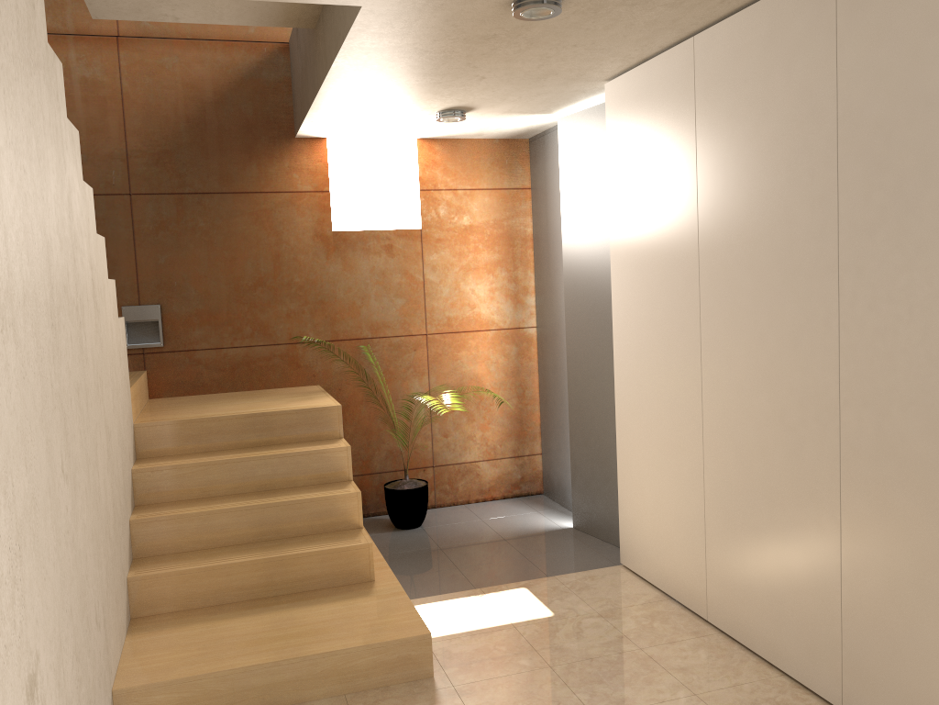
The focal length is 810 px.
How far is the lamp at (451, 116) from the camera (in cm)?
467.6
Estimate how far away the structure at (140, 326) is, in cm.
503.9
